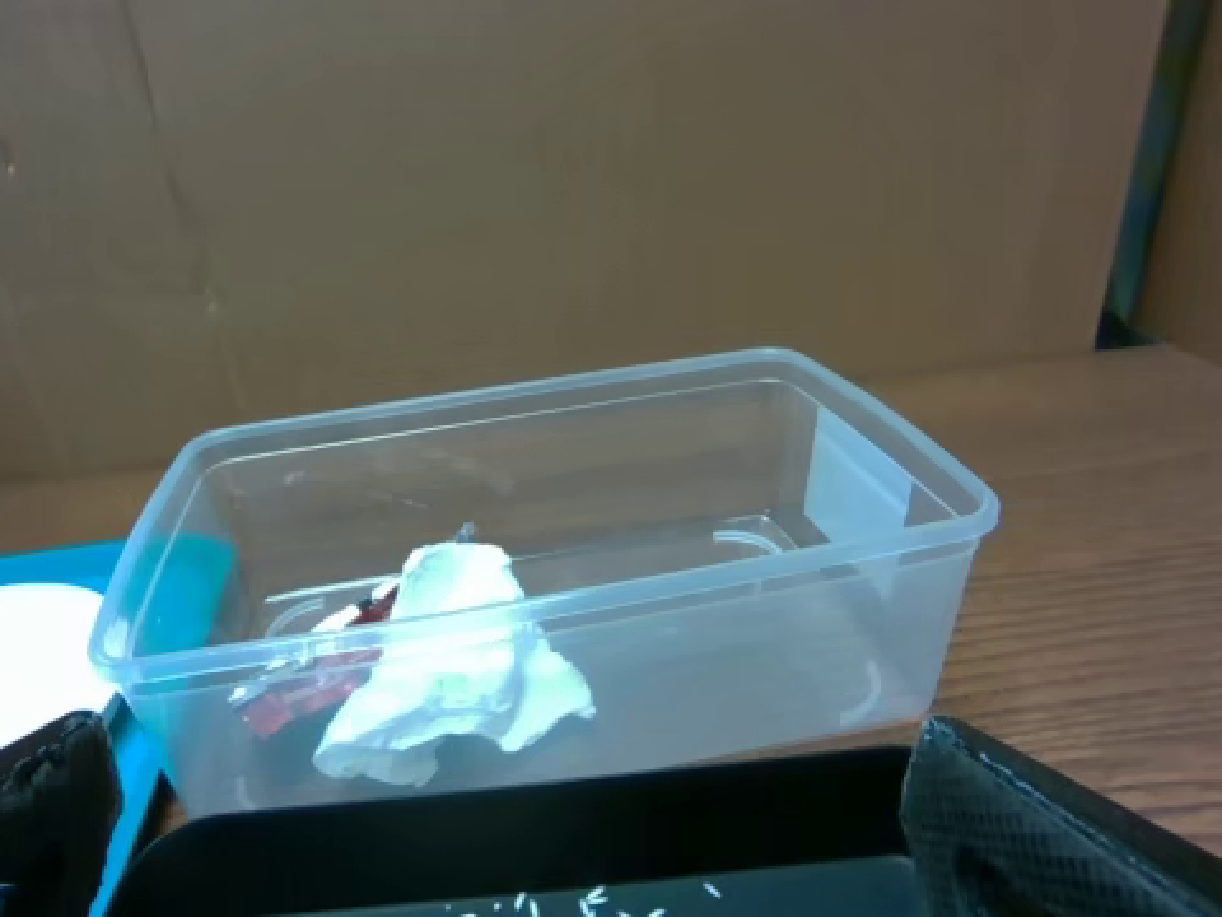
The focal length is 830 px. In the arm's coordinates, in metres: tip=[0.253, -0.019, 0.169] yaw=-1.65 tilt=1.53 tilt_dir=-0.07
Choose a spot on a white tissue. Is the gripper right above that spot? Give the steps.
White tissue: pixel (477, 683)
Going straight down, the gripper lands: below the picture
Offset right in the picture ≈ -0.025 m
Offset up in the picture ≈ 0.149 m
Picture right, in the arm's axes = (cos(yaw), sin(yaw)) = (cos(-1.65), sin(-1.65)) = (-0.079, -0.997)
Picture up, in the arm's axes = (-sin(yaw), cos(yaw)) = (0.997, -0.079)
Move = offset right · picture right + offset up · picture up = -0.025 · (-0.079, -0.997) + 0.149 · (0.997, -0.079) = (0.151, 0.013) m
New position = tip + move = (0.253, -0.019) + (0.151, 0.013) = (0.404, -0.006) m
Length of the move = √(0.151² + 0.013²) = 0.152 m
Lined up (within 0.02 m)? 0.152 ≥ 0.02, so no
